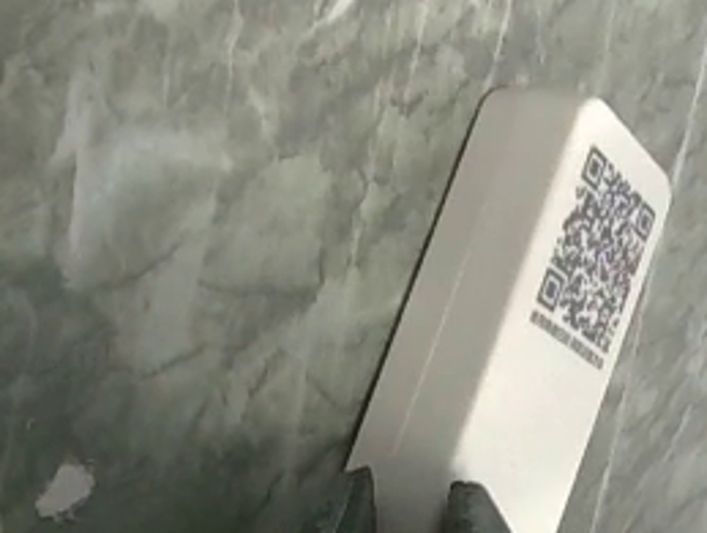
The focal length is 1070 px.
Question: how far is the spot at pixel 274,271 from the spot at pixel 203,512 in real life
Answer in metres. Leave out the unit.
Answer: 0.033

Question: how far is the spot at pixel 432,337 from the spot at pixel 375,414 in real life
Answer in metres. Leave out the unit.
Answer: 0.014

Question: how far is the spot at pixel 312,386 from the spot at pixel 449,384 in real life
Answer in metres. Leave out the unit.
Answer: 0.020

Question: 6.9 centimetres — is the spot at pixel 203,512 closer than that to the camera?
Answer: no

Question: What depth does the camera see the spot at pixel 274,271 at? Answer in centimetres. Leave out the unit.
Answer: 14.1

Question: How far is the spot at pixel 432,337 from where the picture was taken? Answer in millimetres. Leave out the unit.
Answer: 158

